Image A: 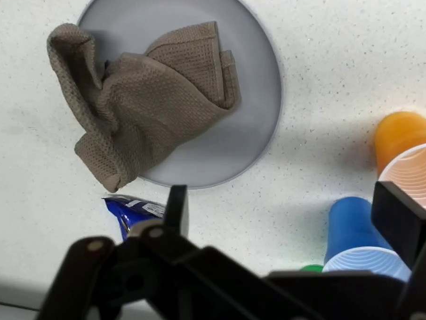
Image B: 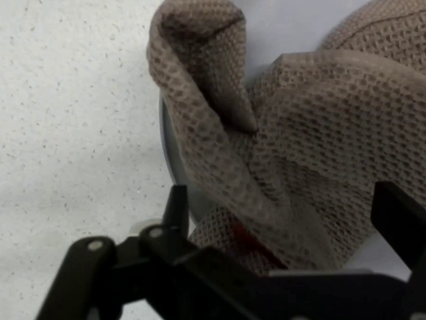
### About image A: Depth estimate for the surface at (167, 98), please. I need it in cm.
40.4cm

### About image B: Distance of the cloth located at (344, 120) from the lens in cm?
18.1cm

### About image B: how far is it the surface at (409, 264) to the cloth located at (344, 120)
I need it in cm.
7.9cm

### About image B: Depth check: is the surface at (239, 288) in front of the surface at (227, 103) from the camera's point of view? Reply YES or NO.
YES

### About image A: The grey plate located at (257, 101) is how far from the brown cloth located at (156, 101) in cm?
11.9cm

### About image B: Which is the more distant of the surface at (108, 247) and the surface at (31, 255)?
the surface at (31, 255)

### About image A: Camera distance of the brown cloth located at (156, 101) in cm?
40.9cm

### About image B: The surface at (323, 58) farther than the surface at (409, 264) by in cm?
5.1cm

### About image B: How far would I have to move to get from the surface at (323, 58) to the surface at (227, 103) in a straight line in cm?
5.6cm

